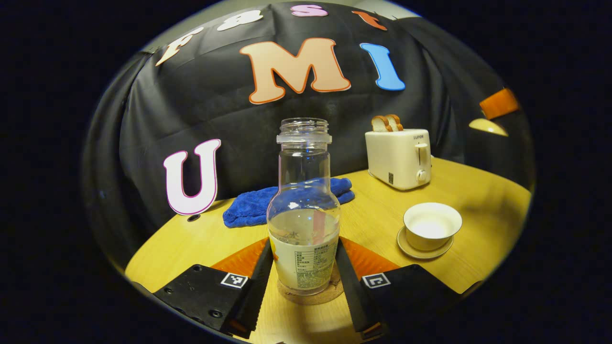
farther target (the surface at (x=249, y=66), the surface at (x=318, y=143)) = The surface at (x=249, y=66).
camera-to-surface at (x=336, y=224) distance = 10 cm.
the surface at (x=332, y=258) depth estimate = 11 cm.
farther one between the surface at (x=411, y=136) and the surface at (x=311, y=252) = The surface at (x=411, y=136).
